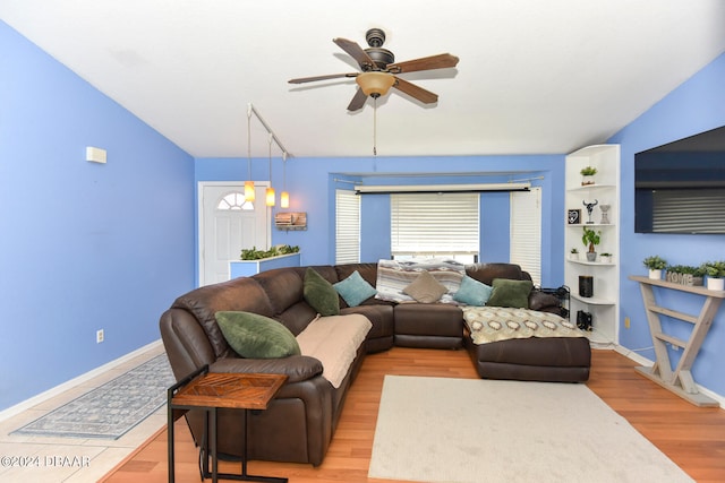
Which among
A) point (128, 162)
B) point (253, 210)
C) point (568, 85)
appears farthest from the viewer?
point (253, 210)

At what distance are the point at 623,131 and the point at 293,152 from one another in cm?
416

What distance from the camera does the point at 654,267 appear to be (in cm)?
327

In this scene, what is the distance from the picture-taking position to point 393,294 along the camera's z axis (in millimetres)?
4547

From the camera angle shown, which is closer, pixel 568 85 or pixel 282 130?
pixel 568 85

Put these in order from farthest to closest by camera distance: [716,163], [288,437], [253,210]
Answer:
1. [253,210]
2. [716,163]
3. [288,437]

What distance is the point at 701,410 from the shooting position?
8.96 ft

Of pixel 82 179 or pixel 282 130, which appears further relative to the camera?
pixel 282 130

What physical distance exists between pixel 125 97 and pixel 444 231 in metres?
4.50

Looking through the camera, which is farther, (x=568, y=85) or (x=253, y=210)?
(x=253, y=210)

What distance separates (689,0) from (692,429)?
296 cm

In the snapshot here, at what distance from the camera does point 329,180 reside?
5301mm

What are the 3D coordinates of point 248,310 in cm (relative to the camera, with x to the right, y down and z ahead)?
(-81, 49, 252)

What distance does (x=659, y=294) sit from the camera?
3.45 metres

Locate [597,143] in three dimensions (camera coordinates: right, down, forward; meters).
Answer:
(3.05, -1.28, 4.56)

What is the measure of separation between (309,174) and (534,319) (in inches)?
140

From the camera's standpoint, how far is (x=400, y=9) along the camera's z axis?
99.3 inches

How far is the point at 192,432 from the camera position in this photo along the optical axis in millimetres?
2141

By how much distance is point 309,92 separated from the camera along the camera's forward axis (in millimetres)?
3631

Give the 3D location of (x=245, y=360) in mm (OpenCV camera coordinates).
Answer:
(-684, 694, 2053)

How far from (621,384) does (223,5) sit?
457cm

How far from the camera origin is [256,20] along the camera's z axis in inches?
105

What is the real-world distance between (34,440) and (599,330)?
5.65 metres
